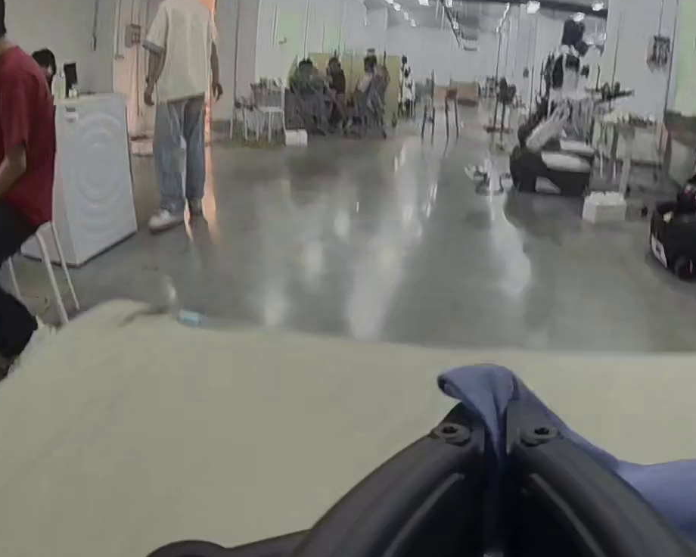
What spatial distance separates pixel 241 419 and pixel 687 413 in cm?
63.9

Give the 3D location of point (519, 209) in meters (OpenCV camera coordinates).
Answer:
(1.297, -0.526, 3.066)

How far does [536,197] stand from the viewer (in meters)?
3.329

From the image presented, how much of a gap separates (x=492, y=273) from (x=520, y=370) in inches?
59.78

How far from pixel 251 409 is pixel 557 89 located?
11.636ft

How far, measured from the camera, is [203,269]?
222.5 centimetres

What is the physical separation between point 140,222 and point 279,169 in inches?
73.05

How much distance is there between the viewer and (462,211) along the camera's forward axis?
306.0 centimetres

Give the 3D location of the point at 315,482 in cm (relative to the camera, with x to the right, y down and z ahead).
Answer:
(-5.2, 23.6, 48.1)

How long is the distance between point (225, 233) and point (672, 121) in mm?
3436

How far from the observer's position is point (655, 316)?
1.547m

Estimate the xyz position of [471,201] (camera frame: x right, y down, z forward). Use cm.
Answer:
(96.9, -60.9, 326.9)

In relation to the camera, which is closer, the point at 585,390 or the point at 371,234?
the point at 585,390

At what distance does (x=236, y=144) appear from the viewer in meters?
5.851

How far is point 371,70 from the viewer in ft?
20.087

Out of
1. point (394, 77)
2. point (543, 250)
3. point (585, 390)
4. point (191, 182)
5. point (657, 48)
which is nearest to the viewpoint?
point (585, 390)

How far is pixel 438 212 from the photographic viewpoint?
3.031m

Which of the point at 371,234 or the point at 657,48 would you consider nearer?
the point at 371,234

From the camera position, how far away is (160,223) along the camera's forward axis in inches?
106.30

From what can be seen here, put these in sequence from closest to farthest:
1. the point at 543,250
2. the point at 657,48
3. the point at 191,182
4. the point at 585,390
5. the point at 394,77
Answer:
the point at 585,390, the point at 543,250, the point at 191,182, the point at 657,48, the point at 394,77

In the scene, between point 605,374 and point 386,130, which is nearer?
point 605,374

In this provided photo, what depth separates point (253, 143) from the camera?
592.8cm

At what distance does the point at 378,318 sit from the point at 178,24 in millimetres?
2191
